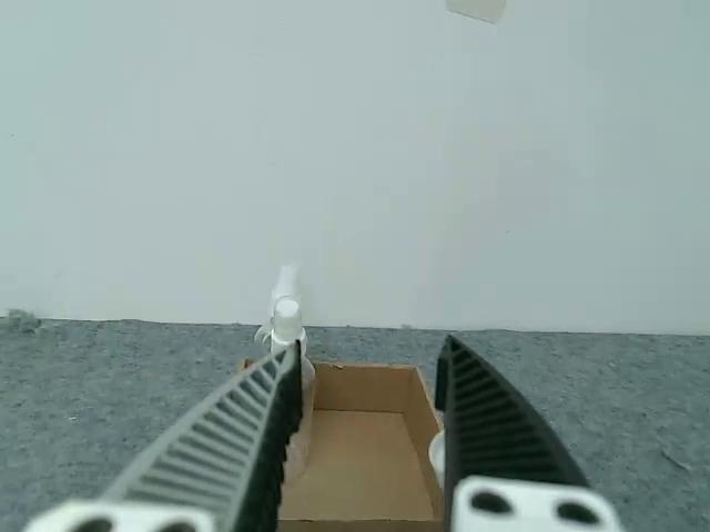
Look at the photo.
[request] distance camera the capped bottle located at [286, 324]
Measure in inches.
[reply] In this image, the depth of the capped bottle located at [286, 324] is roughly 15 inches.
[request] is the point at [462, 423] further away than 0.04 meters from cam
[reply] Yes.
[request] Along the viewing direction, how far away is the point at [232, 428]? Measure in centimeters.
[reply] Measured from the camera, the point at [232, 428] is 9 centimeters away.
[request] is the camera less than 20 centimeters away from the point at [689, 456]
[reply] No.
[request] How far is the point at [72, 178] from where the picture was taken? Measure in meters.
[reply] Measured from the camera, the point at [72, 178] is 0.51 meters away.
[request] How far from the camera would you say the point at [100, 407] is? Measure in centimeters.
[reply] Seen from the camera, the point at [100, 407] lies at a depth of 46 centimeters.
